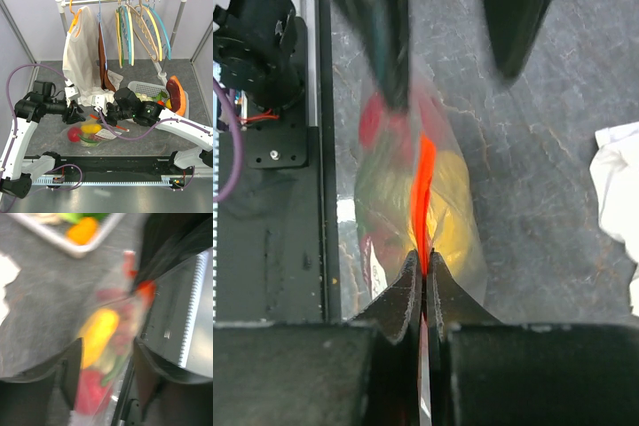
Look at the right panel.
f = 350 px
**distance camera point column 260, row 215
No need to be exact.**
16 inches.

**distance camera point column 597, row 211
No need to be exact.**
16 inches.

**distance camera point column 284, row 310
No need to be exact.**
15 inches.

**distance camera point column 338, row 30
No need to be exact.**
18 inches.

**distance camera point column 484, row 94
No need to be exact.**
17 inches.

**distance camera point column 285, row 76
No need to be exact.**
14 inches.

**Distance from point column 285, row 76 to point column 338, row 30? No need to be exact.**
5 inches.

